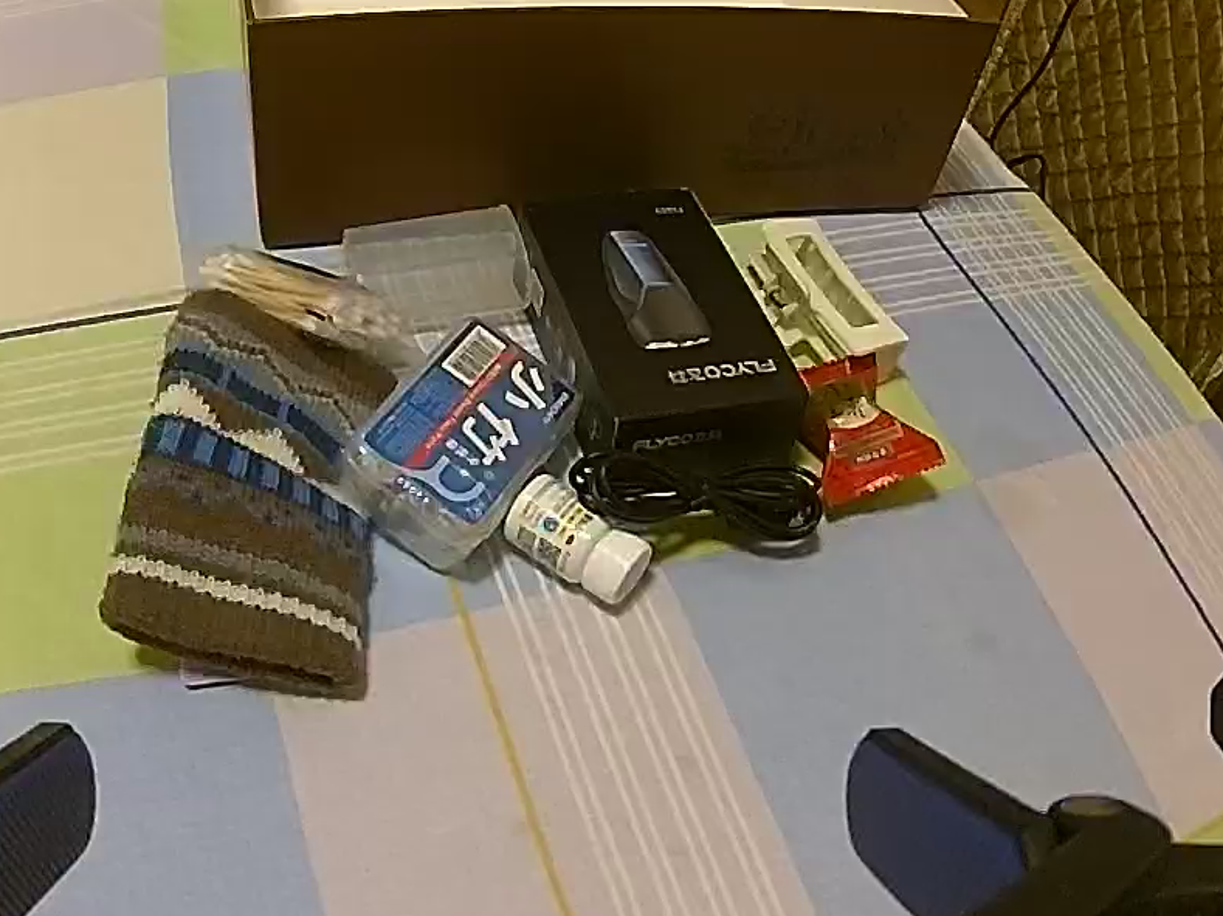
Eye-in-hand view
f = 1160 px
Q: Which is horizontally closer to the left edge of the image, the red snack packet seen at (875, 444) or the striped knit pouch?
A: the striped knit pouch
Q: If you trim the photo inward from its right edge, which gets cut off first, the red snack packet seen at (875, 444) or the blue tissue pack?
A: the red snack packet
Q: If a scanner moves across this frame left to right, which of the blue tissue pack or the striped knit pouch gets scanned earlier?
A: the striped knit pouch
